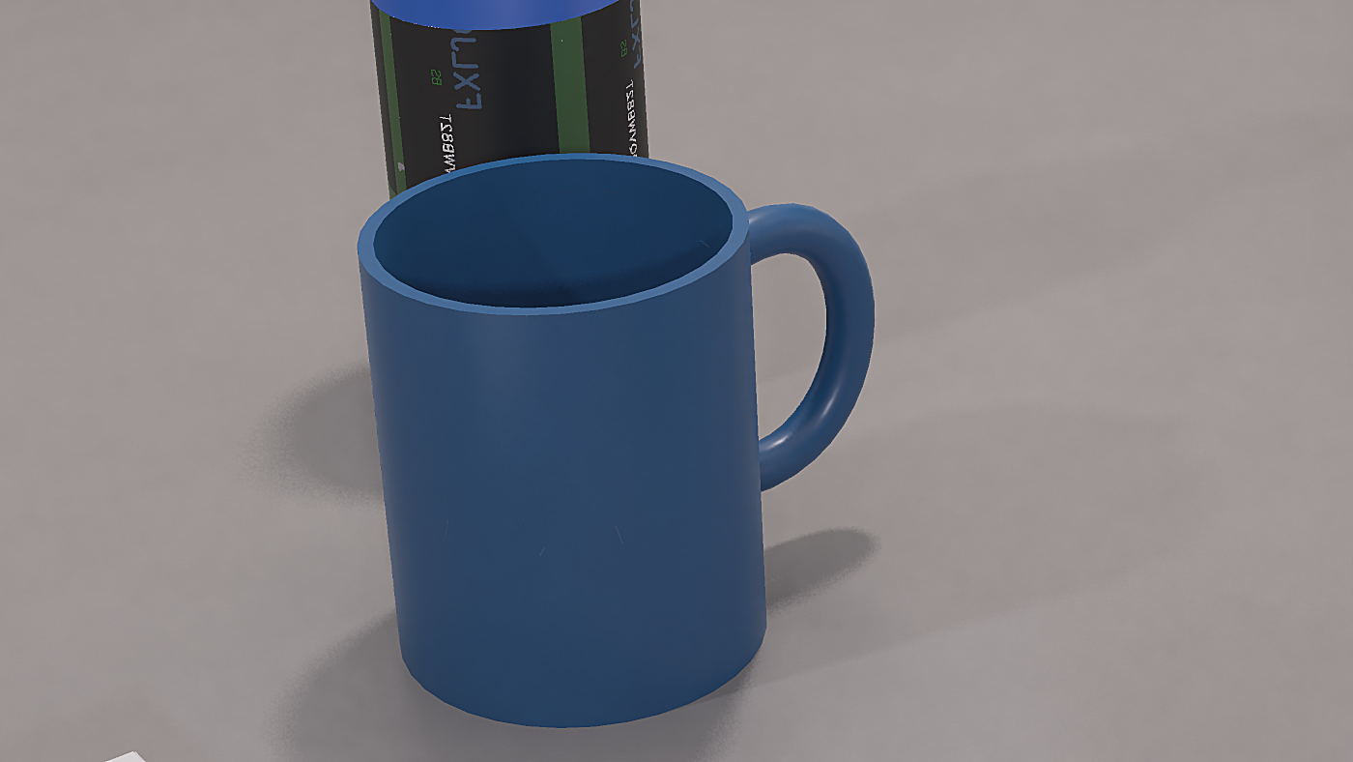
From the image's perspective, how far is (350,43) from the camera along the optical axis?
0.914 meters

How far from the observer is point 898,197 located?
79.3 centimetres

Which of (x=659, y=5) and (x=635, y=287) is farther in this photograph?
(x=659, y=5)

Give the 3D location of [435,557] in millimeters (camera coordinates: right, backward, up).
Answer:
(-45, -576, -33)

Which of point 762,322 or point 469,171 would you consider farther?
point 762,322

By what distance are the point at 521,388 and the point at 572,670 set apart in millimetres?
59

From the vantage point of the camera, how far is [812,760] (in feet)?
1.864

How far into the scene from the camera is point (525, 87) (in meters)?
0.644

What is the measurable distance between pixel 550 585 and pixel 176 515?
5.00 inches

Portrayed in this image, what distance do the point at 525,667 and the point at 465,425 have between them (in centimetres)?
5.0

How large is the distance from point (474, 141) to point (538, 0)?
0.111 feet

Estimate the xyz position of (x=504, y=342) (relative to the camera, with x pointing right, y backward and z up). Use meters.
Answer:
(-0.030, -0.546, 0.007)

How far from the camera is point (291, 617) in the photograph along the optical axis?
0.623 meters

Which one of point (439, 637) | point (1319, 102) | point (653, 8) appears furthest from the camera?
point (653, 8)

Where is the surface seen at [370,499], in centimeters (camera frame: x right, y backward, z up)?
(-6.5, -66.5, -2.5)

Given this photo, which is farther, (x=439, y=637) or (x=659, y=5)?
(x=659, y=5)

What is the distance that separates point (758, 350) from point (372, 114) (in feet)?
0.619

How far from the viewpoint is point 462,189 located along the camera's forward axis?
0.601 m

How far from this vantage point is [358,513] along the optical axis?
25.96 inches

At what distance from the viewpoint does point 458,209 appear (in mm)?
602

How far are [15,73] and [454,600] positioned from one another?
0.384 metres

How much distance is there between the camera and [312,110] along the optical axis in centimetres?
86.7

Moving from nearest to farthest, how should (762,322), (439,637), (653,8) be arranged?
(439,637), (762,322), (653,8)
